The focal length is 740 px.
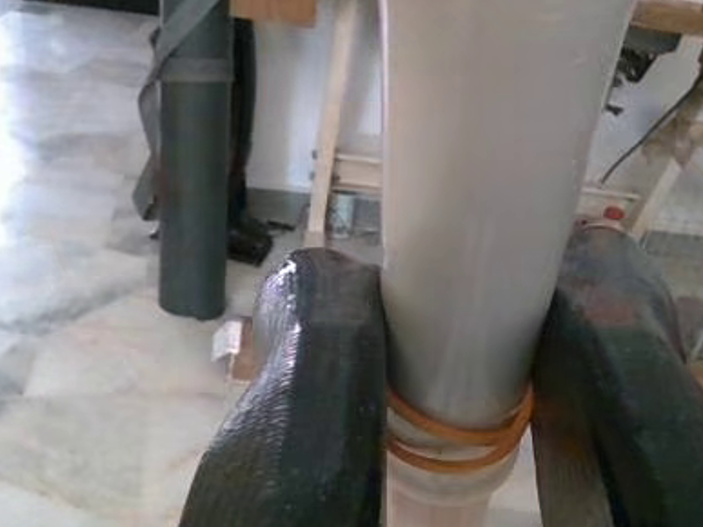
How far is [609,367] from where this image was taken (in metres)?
0.07

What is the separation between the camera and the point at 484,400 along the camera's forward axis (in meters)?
0.09

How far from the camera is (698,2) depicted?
1.21 meters

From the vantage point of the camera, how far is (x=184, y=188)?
1.29 metres

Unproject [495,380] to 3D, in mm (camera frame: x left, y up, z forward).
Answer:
(-17, -14, 88)

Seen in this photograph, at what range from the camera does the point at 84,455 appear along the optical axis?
1.13 metres

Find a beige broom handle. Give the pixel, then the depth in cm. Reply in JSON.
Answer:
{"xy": [456, 229], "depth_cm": 7.4}

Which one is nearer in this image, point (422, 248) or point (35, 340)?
point (422, 248)

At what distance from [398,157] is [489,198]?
0.40 inches

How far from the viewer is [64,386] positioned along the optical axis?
4.081ft

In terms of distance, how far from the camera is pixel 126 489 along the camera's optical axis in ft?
3.56

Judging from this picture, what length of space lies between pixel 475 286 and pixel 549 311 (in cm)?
1.5

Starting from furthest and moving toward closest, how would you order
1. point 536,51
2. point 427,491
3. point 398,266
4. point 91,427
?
point 91,427
point 427,491
point 398,266
point 536,51

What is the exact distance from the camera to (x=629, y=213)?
5.231ft

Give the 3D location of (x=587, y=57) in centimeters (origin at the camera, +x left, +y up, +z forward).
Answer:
(-2.1, 1.8, 6.3)

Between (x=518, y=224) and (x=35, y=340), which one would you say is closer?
(x=518, y=224)

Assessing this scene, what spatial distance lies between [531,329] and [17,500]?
3.684 ft
